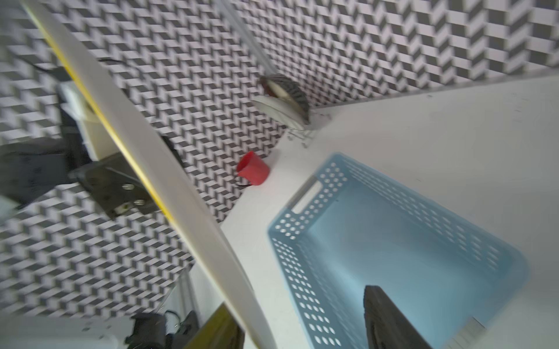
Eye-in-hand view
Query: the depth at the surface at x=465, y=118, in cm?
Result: It's roughly 34.2 cm from the lens.
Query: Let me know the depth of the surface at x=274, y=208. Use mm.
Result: Somewhere near 540 mm.
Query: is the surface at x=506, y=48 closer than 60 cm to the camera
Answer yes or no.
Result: Yes.
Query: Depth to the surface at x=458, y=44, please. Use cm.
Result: It's about 34.4 cm away.
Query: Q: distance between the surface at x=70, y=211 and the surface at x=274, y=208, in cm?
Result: About 53.8 cm, straight-line.
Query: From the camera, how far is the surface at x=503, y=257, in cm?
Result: The depth is 18.7 cm.
